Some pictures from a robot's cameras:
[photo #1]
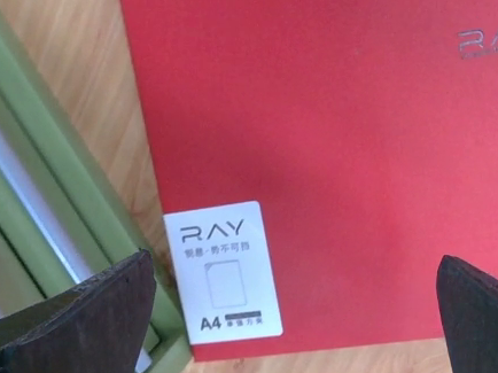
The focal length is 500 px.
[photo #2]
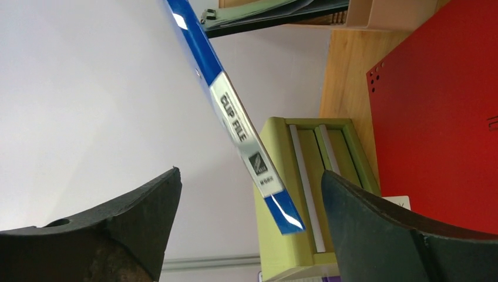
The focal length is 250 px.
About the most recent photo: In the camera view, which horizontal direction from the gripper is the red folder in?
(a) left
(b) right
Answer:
b
